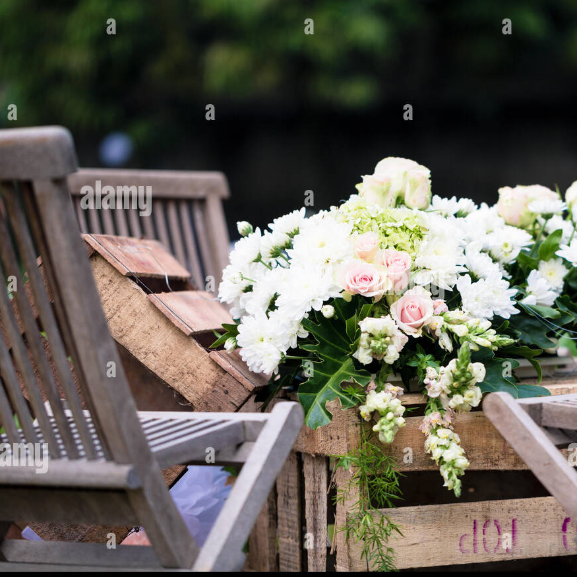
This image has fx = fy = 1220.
dist the chair seat @ x=171, y=434 to the chair leg @ x=562, y=481 (metres): 0.4
depth to the wooden crate @ x=442, y=521 (metres): 1.5
depth to the chair seat @ x=171, y=434 (metres): 1.4
the flower arrangement @ x=425, y=299 distance to camera (metres): 1.5
lens-to-chair slat @ x=55, y=322 distance (metres): 1.2
the chair leg @ x=562, y=481 camera depth (metres): 1.4
spatial distance the flower arrangement @ x=425, y=299 to the wooden crate @ x=442, y=521 (metres): 0.3
